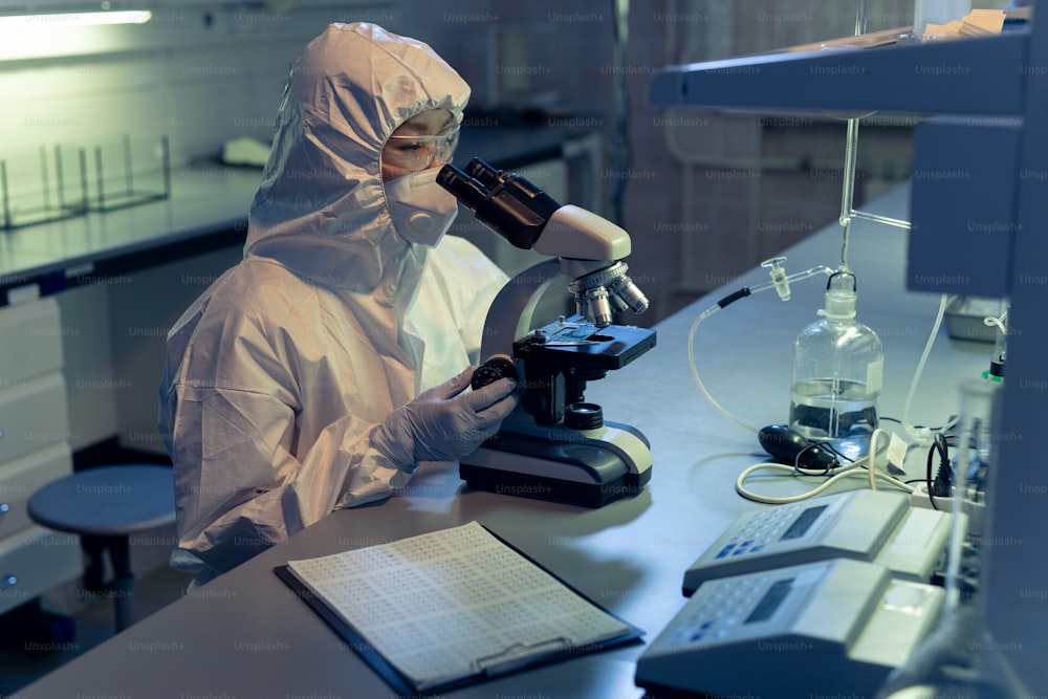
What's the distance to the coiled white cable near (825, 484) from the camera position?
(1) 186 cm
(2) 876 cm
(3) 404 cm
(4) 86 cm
(1) 186 cm

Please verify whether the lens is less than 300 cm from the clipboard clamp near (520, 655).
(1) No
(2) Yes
(2) Yes

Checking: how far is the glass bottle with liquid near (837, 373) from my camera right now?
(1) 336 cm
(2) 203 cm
(2) 203 cm

